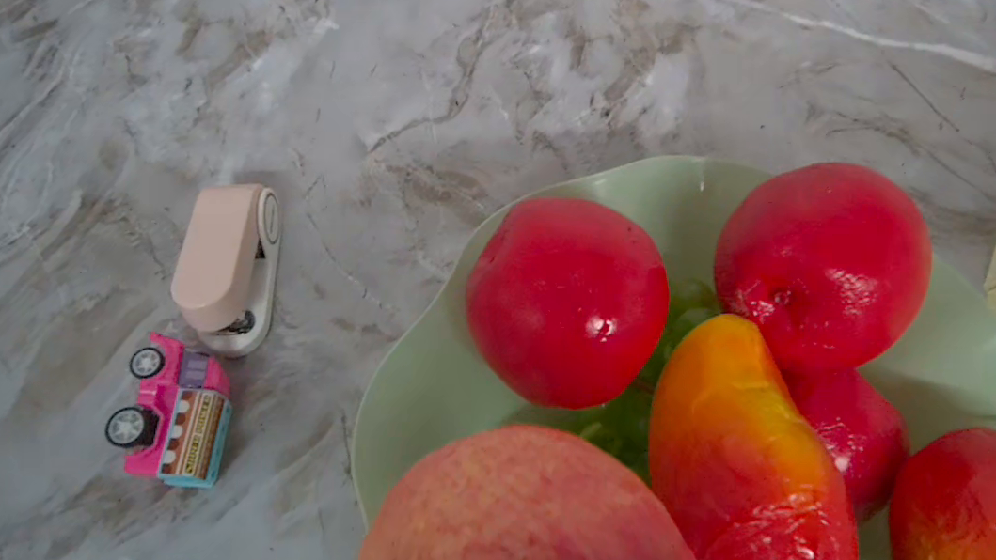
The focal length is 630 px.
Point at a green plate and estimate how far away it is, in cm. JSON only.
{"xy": [960, 377], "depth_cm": 21.5}
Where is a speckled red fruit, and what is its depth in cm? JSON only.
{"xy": [565, 283], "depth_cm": 17.1}
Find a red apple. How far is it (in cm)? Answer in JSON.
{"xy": [522, 557], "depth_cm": 8.9}
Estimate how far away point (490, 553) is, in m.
0.089
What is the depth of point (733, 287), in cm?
19.7
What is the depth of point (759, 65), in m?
0.343
